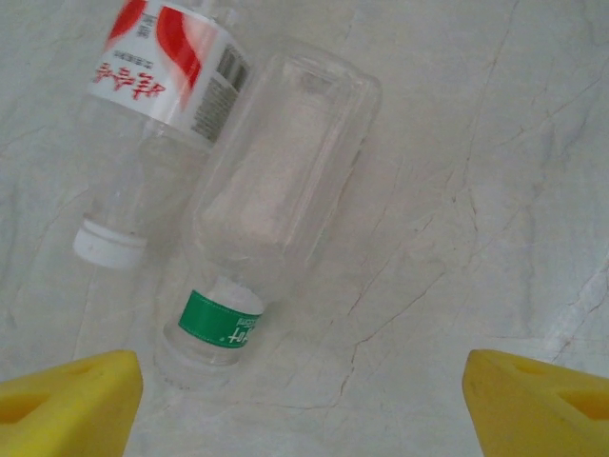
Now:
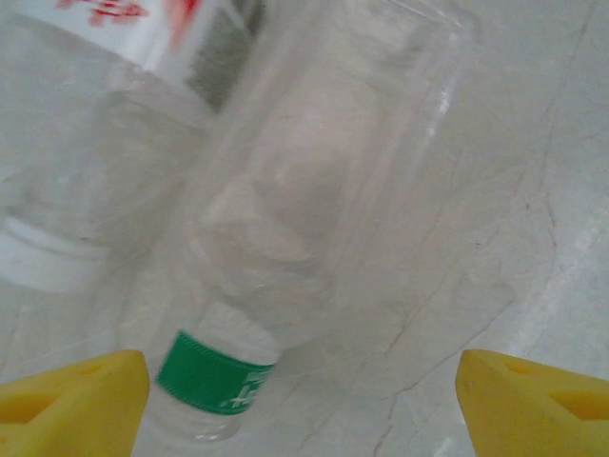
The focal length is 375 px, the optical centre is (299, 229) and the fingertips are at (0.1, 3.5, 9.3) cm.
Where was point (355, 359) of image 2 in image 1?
[325, 318]
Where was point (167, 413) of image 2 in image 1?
[187, 345]
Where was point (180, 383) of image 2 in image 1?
[193, 325]
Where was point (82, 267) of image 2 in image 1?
[131, 252]
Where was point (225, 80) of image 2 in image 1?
[219, 122]
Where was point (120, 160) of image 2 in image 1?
[153, 180]
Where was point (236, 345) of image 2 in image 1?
[230, 300]
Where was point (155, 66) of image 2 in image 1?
[171, 120]
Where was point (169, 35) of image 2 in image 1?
[180, 100]
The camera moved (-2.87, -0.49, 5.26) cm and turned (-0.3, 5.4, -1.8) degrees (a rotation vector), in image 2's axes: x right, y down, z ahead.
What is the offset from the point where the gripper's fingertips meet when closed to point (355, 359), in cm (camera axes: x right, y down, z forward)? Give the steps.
In image 1: (325, 318)
Lens distortion: small
Corrected for the turn = (325, 318) rotated by (0.3, -5.4, 1.8) degrees = (287, 316)
Disparity in x = 287 - 355 = -68 px
Pixels from centre = 287 - 299 = -12 px
Depth = (focal length * move right - pixels from centre * move ahead) / disparity = (375 * (-2.87) - (-12) * 5.26) / (-68) = (-1076.25 - (-63.12)) / (-68) = -1013.13 / (-68) = 14.9 cm
Right of the camera = (x - centre x) * depth / focal length = (355 - 299) * 14.9 / 375 = 2.2 cm
Down from the camera = (y - centre y) * depth / focal length = (359 - 229) * 14.9 / 375 = 5.2 cm
Offset = (right, down, depth) - fingertips = (2.2, 5.2, 14.9) - (0.1, 3.5, 9.3) = (2.1, 1.7, 5.6) cm
Would closing now pinch that exact spot? no
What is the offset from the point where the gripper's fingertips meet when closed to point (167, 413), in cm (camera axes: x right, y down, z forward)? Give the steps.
In image 1: (187, 345)
Lens distortion: small
Corrected for the turn = (187, 345) rotated by (0.3, -5.4, 1.8) degrees = (144, 343)
Disparity in y = 343 - 413 = -70 px
Pixels from centre = 343 - 229 = 114 px
Depth = (focal length * move down - pixels from centre * move ahead) / disparity = (375 * (-0.49) - 114 * 5.26) / (-70) = (-183.75 - 599.64) / (-70) = -783.39 / (-70) = 11.2 cm
Right of the camera = (x - centre x) * depth / focal length = (167 - 299) * 11.2 / 375 = -3.9 cm
Down from the camera = (y - centre y) * depth / focal length = (413 - 229) * 11.2 / 375 = 5.5 cm
Offset = (right, down, depth) - fingertips = (-3.9, 5.5, 11.2) - (0.1, 3.5, 9.3) = (-4.0, 2.0, 1.9) cm
Would closing now pinch that exact spot? no
